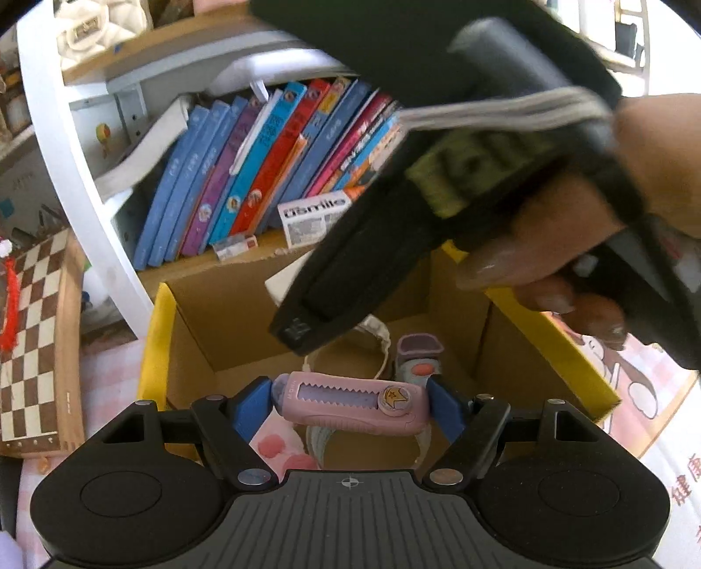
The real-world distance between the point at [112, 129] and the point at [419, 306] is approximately 20 inches.
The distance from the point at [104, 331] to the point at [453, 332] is 18 inches.
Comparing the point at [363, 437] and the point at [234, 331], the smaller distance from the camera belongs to the point at [363, 437].
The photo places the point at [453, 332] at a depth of 11 inches.
